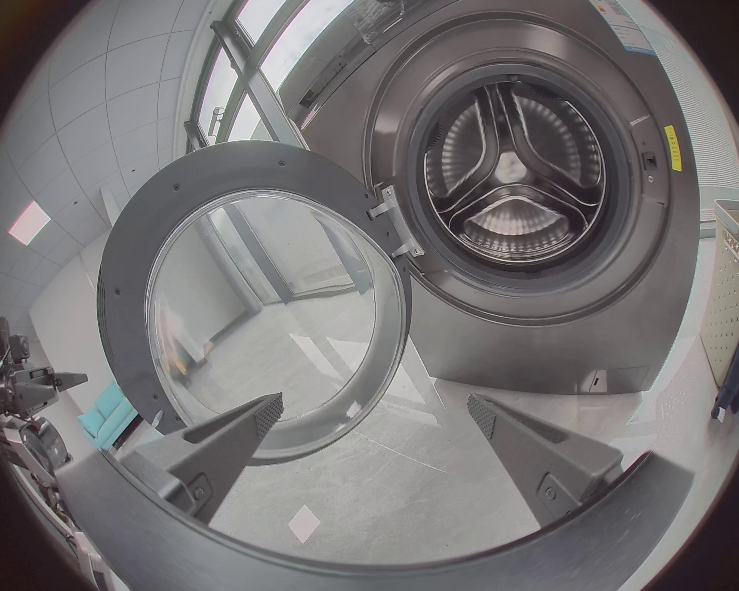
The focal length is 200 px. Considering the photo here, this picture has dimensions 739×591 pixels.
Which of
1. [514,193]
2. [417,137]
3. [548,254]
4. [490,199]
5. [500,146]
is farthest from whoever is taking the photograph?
[490,199]

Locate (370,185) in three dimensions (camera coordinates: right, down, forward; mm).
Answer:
(0, -190, 321)

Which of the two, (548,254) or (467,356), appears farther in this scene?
(467,356)

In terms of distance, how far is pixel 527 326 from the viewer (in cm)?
29.3

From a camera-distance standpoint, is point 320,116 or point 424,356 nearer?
point 320,116

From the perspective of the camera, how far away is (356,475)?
41.4 centimetres

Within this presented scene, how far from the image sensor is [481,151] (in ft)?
1.269

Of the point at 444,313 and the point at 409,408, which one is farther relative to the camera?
the point at 409,408

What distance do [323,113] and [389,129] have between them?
0.426ft

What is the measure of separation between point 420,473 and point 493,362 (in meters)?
0.306

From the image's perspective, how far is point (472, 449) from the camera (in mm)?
350

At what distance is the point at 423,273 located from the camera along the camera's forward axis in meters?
0.374

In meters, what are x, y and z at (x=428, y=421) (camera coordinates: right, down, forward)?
(0.157, 0.339, 0.470)

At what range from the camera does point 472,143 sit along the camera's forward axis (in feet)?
1.286

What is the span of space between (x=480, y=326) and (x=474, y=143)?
441mm

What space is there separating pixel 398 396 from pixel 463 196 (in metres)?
0.629

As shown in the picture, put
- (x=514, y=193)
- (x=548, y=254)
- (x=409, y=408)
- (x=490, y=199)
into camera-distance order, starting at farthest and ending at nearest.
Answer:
(x=409, y=408), (x=490, y=199), (x=514, y=193), (x=548, y=254)

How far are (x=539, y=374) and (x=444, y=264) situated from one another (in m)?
0.320

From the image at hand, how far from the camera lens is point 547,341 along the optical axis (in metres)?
0.281

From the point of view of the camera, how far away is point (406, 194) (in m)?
0.297

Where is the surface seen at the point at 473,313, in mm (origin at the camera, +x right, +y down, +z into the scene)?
(195, 33, 350)

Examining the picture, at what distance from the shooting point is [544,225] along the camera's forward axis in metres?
0.398

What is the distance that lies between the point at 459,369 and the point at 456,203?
1.485 feet
